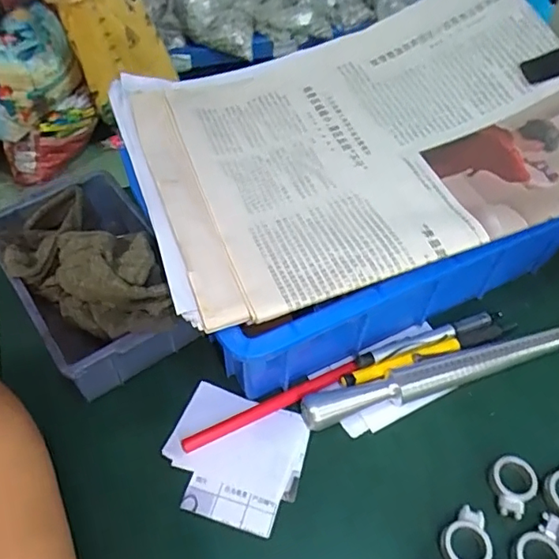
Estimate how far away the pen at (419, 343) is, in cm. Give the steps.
Opposite edges: (356, 362), (501, 313)
Physical size parallel to the image plane: about 10.7 cm
Size in the image = sqrt((501 - 356)^2 + (362 - 313)^2) = 153 px
Focal length: about 530 px
Depth = focal length * physical size / size in the image = 530 * 10.7 / 153 = 37.1 cm
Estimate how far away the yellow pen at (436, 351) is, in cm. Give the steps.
Opposite edges: (340, 383), (515, 324)
Physical size parallel to the image plane: about 12.6 cm
Size in the image = sqrt((515 - 340)^2 + (383 - 324)^2) = 185 px
Depth = focal length * physical size / size in the image = 530 * 12.6 / 185 = 36.1 cm
